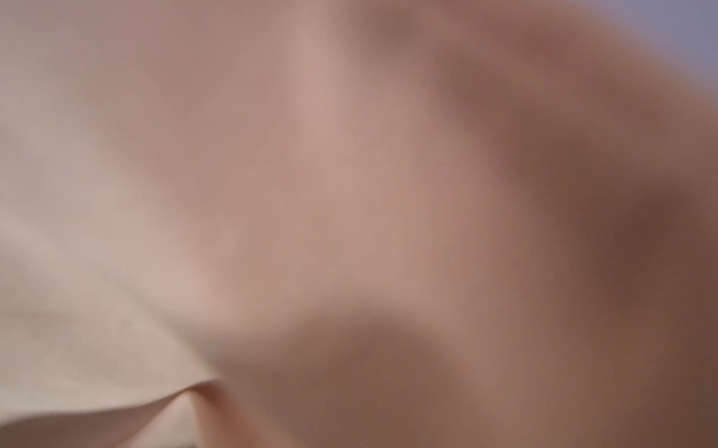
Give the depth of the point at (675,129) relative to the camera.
It's about 104 mm away.
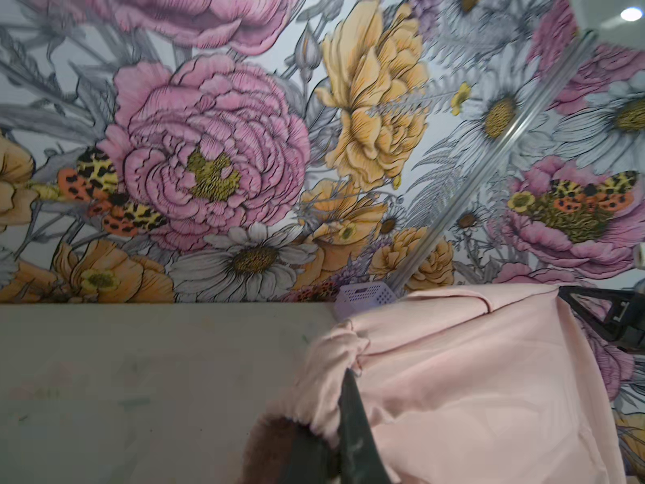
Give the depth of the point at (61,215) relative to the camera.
It's about 438 mm away.
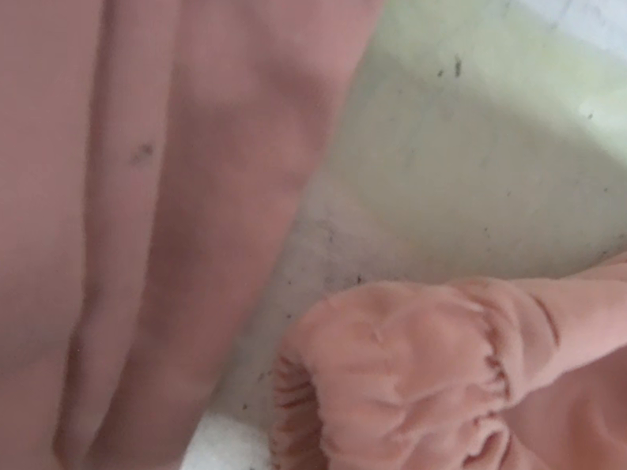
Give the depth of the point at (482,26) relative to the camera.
It's about 105 mm away.
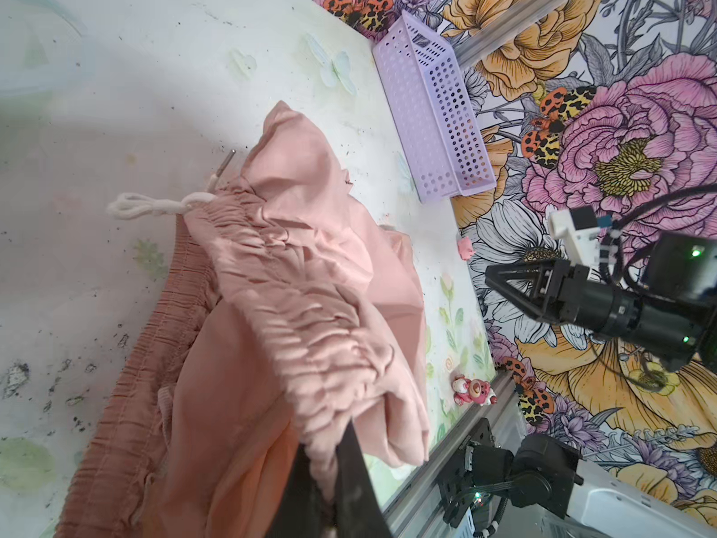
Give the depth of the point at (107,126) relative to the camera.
It's about 230 mm away.
